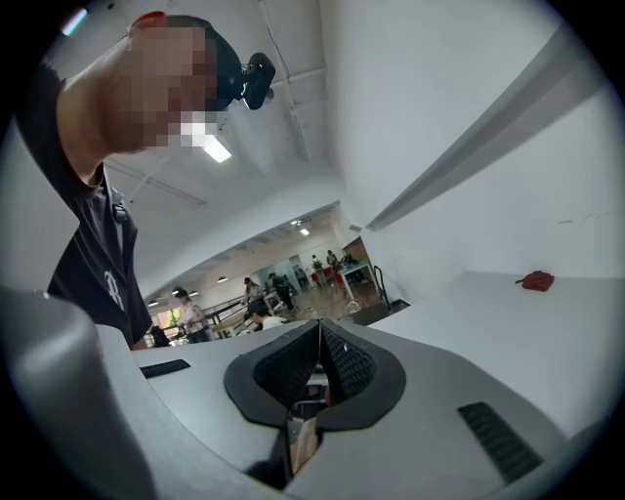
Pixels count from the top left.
How much extra distance from the camera does the surface at (332, 268) have compared with the surface at (253, 164) (cm)? 206 cm
Need depth of the surface at (322, 241) from the camera. I need it in cm. 421 cm
From where this photo was taken, how far away is the surface at (317, 264) (cm)? 411 cm
what depth is the surface at (432, 184) at
I need it in cm. 74 cm
the surface at (265, 209) further than 90 cm from cam
(Y/N) Y
Please report the distance between the lens and the surface at (391, 189). I need it in cm. 100 cm
distance from the surface at (391, 189) to the surface at (317, 264) (cm)? 328 cm
